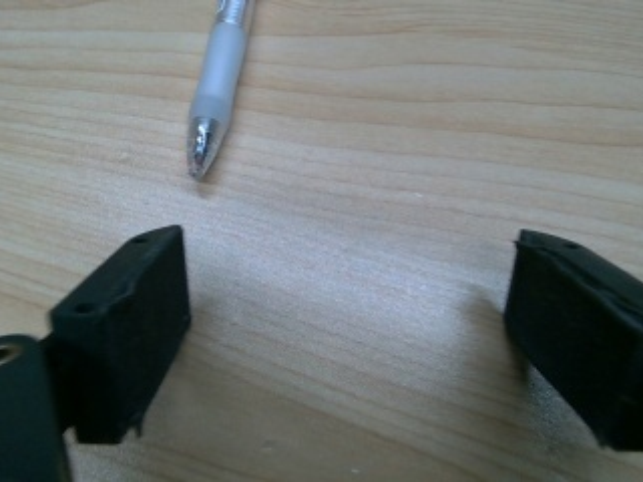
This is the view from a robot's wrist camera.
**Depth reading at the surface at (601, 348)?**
6.6 centimeters.

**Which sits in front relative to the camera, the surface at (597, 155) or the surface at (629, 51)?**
The surface at (597, 155).

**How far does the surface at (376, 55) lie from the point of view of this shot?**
14.4 centimeters.

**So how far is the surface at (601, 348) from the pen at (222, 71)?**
11.4 centimeters.

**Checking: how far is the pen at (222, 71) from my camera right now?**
12.7 centimeters.

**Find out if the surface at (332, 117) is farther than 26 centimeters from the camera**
Nope.

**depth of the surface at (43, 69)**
13.8 centimeters.

